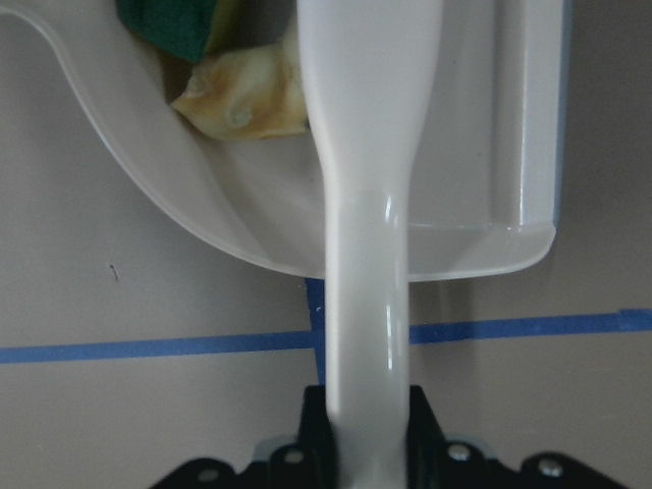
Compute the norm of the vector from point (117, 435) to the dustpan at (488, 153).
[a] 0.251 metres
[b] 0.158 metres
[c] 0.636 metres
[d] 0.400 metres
[a]
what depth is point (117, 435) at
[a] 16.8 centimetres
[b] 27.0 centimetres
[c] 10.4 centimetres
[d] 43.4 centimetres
[b]
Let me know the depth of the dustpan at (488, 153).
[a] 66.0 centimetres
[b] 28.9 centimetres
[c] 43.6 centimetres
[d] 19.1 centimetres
[d]
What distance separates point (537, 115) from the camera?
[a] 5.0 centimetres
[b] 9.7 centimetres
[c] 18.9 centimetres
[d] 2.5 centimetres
[c]
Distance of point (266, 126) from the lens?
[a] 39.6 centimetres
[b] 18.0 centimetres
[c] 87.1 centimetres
[b]
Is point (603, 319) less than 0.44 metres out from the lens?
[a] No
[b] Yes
[b]
